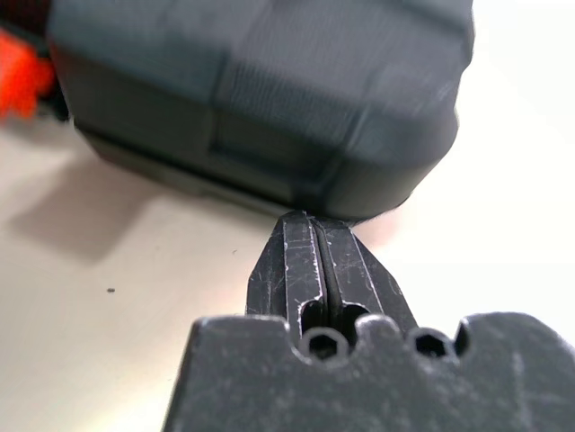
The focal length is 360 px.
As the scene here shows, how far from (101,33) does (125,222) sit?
0.065 metres

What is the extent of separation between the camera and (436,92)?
82 millimetres

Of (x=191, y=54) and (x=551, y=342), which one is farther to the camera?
(x=191, y=54)

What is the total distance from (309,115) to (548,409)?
0.198 ft

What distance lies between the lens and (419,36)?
0.088 metres

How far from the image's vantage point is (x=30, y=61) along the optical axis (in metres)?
0.083

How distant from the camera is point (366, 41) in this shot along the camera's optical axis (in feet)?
0.269

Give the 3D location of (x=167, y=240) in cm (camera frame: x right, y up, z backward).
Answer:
(-3.9, -0.9, -12.0)

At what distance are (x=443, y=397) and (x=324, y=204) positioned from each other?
0.051 metres

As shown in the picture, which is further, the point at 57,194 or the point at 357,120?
the point at 57,194

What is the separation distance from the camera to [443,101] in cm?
8.1

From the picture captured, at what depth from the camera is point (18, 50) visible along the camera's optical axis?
0.267ft

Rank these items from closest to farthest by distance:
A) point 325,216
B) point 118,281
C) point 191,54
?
point 191,54 → point 325,216 → point 118,281

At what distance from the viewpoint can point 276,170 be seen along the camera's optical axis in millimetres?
86

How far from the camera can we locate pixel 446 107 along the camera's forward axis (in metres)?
0.082

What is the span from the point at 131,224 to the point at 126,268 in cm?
1.5

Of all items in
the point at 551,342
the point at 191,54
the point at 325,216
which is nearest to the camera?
the point at 551,342

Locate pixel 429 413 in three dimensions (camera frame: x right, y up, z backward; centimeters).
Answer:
(1.7, -2.4, -4.2)

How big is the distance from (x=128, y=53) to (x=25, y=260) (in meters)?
0.079

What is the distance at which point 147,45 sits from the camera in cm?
7.1

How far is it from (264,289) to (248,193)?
0.113 ft

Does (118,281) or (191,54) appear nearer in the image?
(191,54)

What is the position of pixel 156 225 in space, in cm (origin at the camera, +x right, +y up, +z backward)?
(-4.3, -0.4, -12.1)
